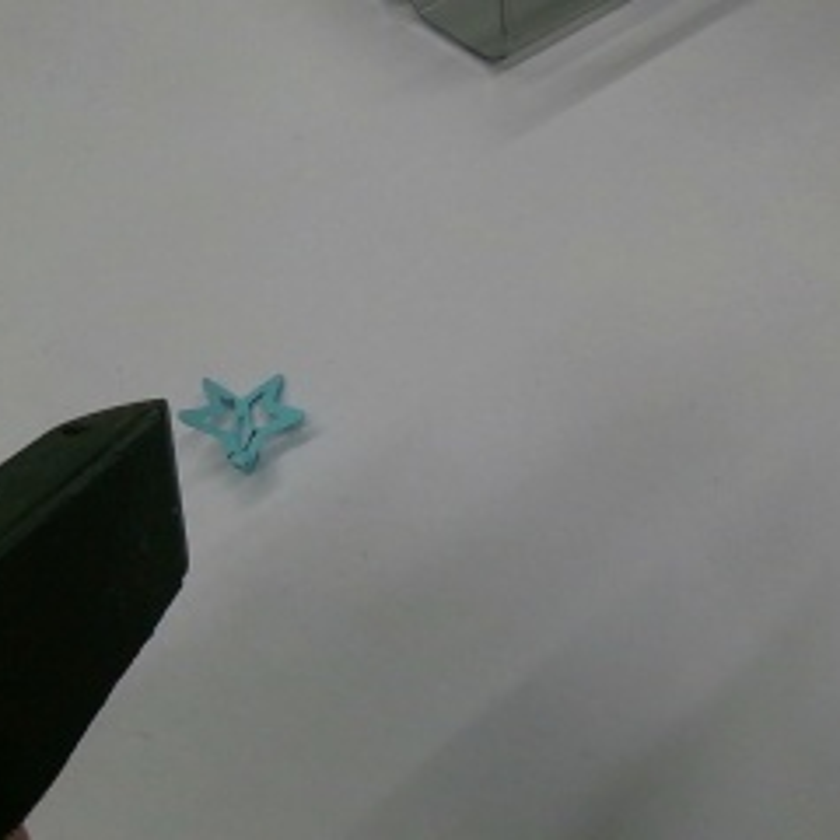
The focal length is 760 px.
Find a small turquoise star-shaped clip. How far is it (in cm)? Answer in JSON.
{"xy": [229, 418], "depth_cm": 17.7}
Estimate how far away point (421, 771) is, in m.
0.133
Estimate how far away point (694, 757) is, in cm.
13.1
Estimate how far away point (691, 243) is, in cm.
19.4
